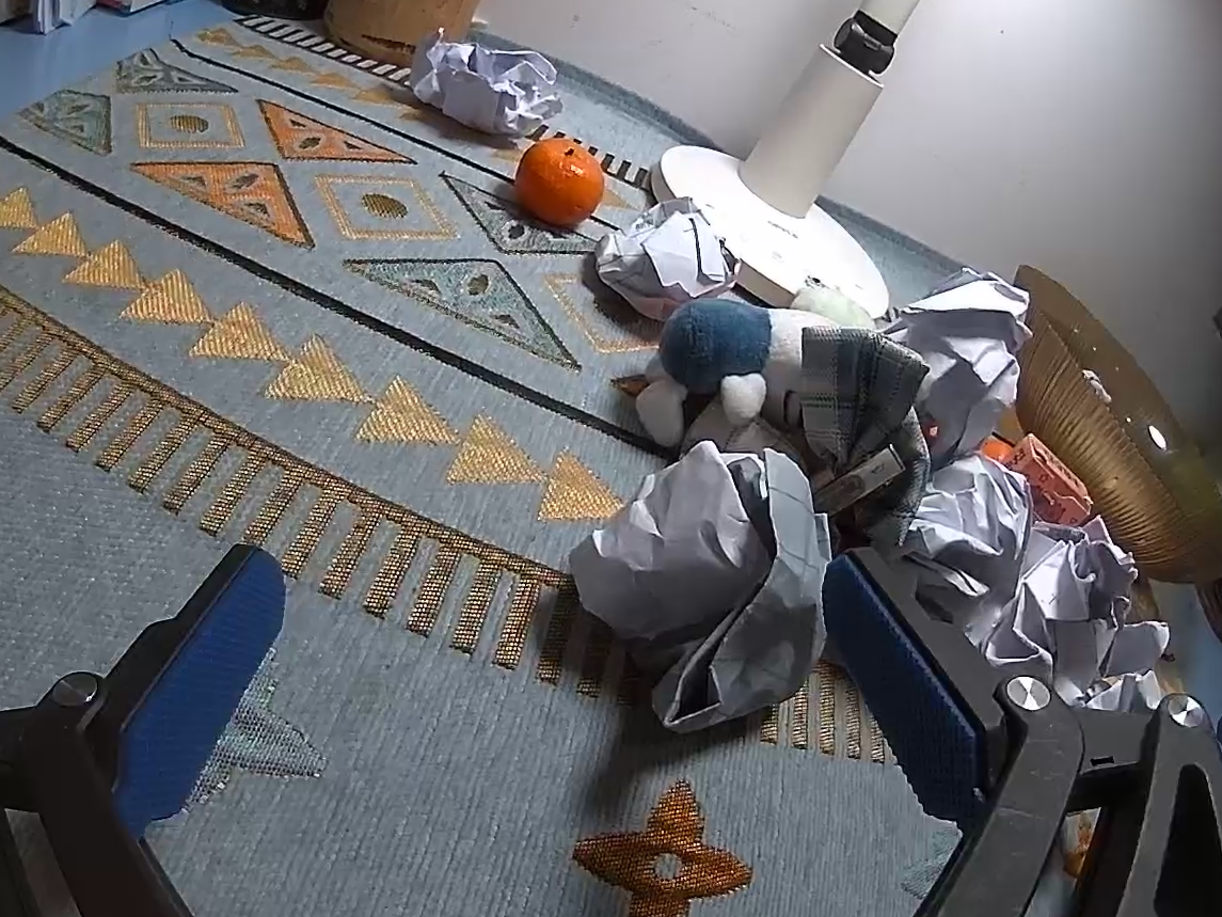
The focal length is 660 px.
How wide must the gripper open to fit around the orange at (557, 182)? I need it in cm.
Around 3.8 centimetres.
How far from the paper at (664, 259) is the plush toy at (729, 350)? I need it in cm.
Around 5.7 centimetres.
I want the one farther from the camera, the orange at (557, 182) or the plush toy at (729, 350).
The orange.
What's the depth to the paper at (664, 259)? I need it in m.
Around 0.235 metres.
